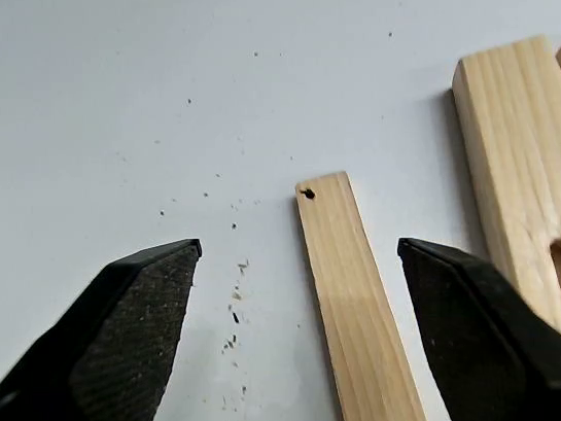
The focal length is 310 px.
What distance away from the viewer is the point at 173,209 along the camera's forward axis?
173 mm

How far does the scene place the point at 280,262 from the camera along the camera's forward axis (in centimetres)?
14.4

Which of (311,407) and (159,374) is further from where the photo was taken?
(311,407)

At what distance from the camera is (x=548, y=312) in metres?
0.096

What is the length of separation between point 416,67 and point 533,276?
12.8cm

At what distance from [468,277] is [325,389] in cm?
8.0

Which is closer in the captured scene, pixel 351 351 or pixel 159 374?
pixel 159 374

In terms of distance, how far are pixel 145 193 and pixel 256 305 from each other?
0.097 m

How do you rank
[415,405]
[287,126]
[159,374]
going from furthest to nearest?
[287,126]
[415,405]
[159,374]

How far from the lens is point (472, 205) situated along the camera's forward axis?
0.445 feet

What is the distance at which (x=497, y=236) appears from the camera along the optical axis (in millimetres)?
115

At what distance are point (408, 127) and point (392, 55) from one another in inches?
2.17

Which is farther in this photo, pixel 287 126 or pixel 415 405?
pixel 287 126

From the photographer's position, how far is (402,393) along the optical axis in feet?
0.330

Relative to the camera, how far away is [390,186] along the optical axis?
0.148 metres

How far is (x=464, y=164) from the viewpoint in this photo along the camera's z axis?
0.144 metres

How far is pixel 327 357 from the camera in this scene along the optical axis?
12.2 centimetres

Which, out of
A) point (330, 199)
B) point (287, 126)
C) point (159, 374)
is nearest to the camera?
point (159, 374)

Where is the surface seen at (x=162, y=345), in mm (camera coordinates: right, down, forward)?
(-29, 33, 77)

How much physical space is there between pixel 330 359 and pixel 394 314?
3.2 centimetres

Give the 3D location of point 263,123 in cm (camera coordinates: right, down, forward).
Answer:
(-1.0, -5.1, 18.7)

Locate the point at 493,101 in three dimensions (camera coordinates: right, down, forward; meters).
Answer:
(0.088, -0.045, 0.129)

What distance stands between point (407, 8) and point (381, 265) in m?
0.169
